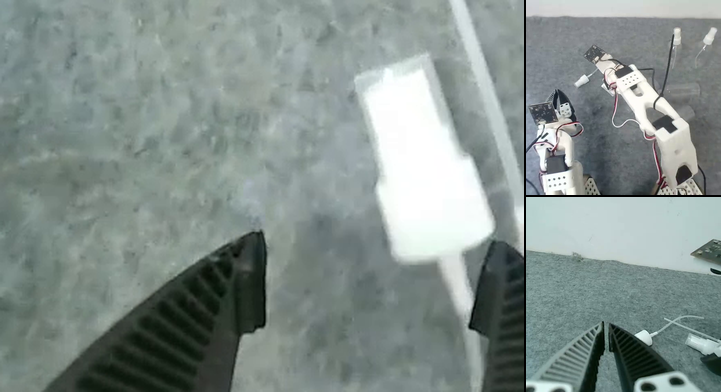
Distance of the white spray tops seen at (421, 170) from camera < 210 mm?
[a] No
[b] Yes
b
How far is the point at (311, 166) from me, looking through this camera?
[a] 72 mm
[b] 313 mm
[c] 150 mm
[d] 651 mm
c
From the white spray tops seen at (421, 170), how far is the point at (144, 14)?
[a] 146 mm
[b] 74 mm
b
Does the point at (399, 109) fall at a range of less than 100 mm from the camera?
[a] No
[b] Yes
a
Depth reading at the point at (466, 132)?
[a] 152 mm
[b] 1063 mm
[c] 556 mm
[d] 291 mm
a
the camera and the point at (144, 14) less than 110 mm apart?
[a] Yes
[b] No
b
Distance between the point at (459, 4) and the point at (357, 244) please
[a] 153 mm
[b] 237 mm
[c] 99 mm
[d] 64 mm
d
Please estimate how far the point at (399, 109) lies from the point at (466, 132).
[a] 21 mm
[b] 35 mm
a
